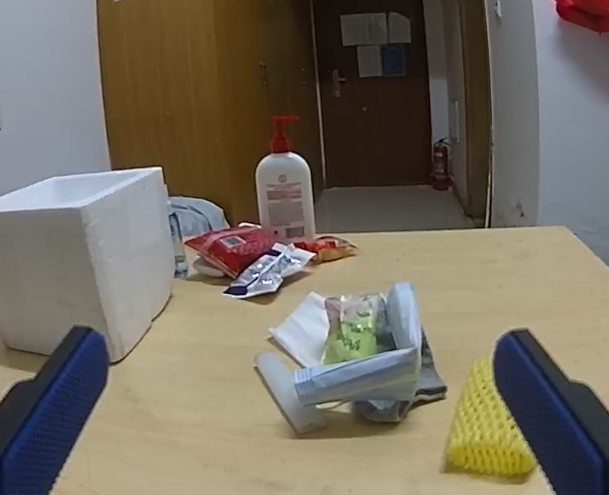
**Question:** depth check: the surface at <565, 362> beyond the surface at <530, 179>? (yes/no)
**Answer:** no

**Question:** Is the surface at <44, 461> nearer than 5 cm to the camera or not? (yes/no)
**Answer:** no

**Question:** Give the depth of the surface at <461, 333> relative to the camera. Round it. Use a full sentence.
**Answer:** The surface at <461, 333> has a depth from the camera of 44 cm.

**Question:** Of the surface at <400, 70> and the surface at <574, 462>, which has the smaller depth? Use a full sentence.
**Answer:** The surface at <400, 70> and the surface at <574, 462> differ in depth, and the closer of them is the surface at <574, 462>.

**Question:** From where this photo was taken, how far away is the surface at <251, 146>? Round it. Use a full sentence.
**Answer:** In this image, the depth of the surface at <251, 146> is roughly 228 cm.

**Question:** Next, the distance between the surface at <461, 333> and the surface at <44, 461>. Round it. Use a full sentence.
**Answer:** The surface at <461, 333> and the surface at <44, 461> sit about 42 cm from each other.

